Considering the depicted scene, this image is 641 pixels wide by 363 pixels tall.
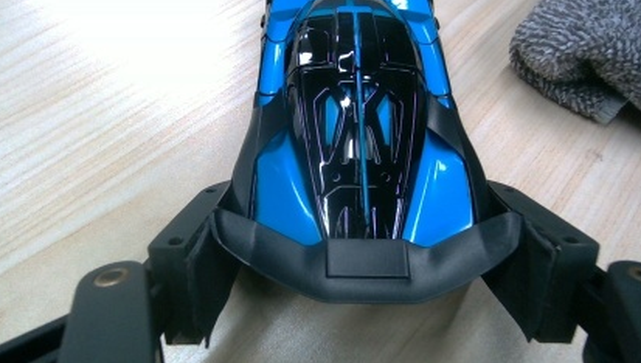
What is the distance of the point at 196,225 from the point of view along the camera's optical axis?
0.068 meters

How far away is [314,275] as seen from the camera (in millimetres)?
62

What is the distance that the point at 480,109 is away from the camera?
0.135 m

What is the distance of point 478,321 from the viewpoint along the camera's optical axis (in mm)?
95

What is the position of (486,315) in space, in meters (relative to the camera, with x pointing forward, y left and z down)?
(0.096, -0.048, 0.039)

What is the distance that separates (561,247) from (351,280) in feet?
0.125

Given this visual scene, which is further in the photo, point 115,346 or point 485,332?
point 485,332

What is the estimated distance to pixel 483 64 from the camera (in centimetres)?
14.8

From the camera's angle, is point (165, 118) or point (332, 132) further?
point (165, 118)

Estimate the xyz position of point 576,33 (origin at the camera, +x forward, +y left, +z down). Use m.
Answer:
(0.109, -0.084, -0.049)

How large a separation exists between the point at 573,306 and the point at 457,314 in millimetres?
38

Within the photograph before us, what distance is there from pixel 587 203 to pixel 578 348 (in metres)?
0.054

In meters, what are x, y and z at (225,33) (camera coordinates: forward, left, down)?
(0.159, 0.045, -0.070)

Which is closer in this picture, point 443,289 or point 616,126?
point 443,289

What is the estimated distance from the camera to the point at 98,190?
0.383ft

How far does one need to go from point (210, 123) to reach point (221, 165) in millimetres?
21

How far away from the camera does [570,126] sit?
5.13 inches

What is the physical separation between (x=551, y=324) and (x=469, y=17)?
15.0 centimetres

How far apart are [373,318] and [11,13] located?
0.714ft

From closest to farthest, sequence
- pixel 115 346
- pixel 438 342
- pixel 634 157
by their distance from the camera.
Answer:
pixel 115 346 < pixel 438 342 < pixel 634 157

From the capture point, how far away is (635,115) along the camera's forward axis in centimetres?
13.3

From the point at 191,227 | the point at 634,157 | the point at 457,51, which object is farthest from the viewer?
the point at 457,51

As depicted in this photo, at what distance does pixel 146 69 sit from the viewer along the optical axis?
0.146 m
